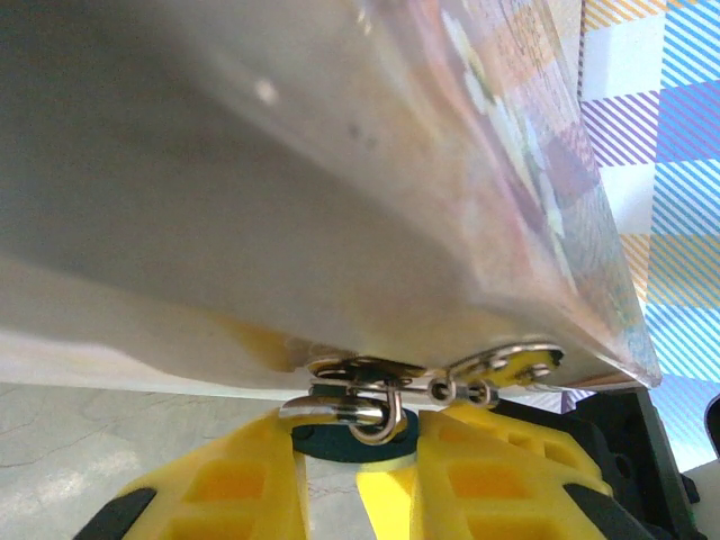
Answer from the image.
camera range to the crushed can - can't see any crushed can
